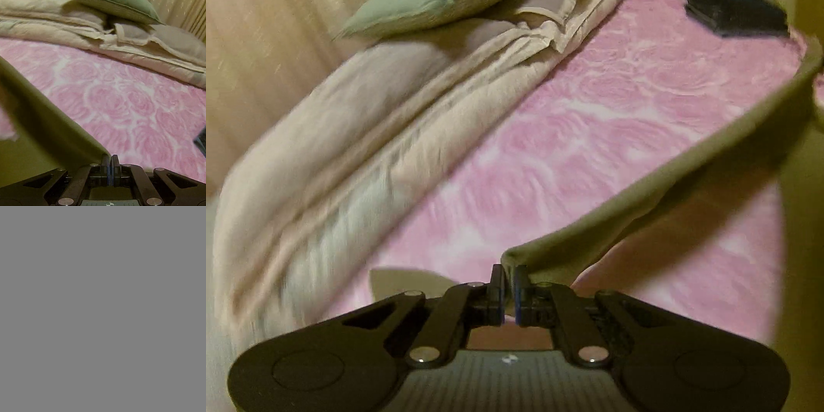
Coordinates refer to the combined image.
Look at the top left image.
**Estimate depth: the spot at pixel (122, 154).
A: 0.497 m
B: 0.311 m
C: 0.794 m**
B: 0.311 m

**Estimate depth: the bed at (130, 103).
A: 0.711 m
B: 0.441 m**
B: 0.441 m

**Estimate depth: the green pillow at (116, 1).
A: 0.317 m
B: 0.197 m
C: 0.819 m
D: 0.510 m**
D: 0.510 m

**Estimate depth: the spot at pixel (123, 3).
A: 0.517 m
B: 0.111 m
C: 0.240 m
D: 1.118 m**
A: 0.517 m

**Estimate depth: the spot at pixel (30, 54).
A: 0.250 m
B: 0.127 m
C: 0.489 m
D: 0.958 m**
C: 0.489 m

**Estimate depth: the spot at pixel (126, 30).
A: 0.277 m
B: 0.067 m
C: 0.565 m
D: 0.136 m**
C: 0.565 m

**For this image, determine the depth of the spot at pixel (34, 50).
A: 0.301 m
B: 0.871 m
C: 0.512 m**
C: 0.512 m

